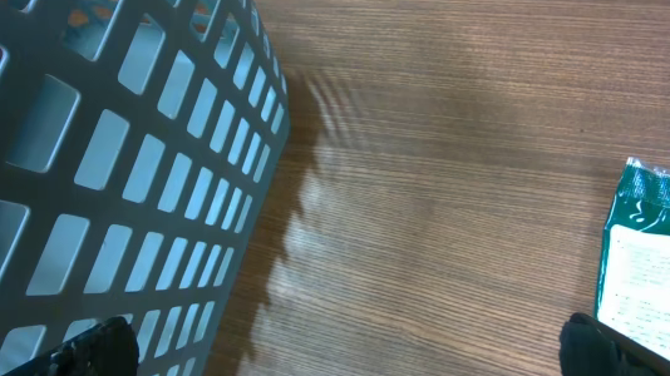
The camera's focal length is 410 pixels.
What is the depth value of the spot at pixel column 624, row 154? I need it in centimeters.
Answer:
Estimated at 28.0 cm.
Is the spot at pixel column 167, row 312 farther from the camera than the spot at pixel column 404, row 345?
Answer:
no
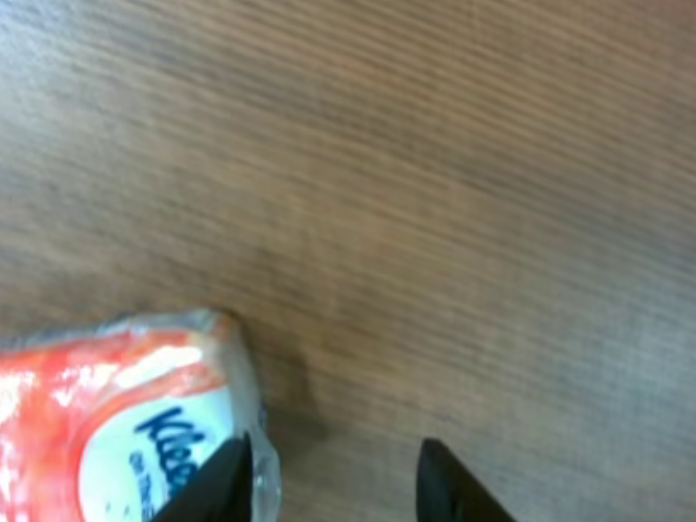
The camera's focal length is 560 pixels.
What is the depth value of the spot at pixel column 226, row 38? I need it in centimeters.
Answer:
Estimated at 10.0 cm.
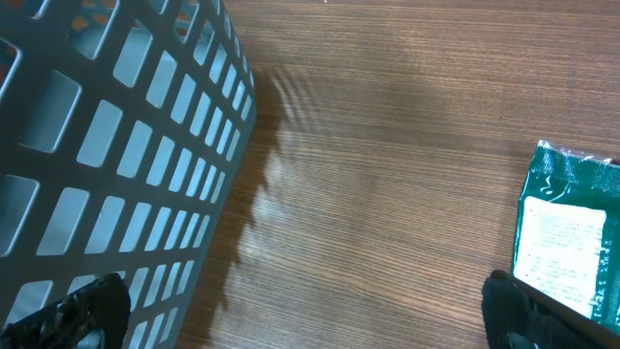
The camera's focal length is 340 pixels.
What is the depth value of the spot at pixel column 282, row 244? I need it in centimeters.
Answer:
Estimated at 30.8 cm.
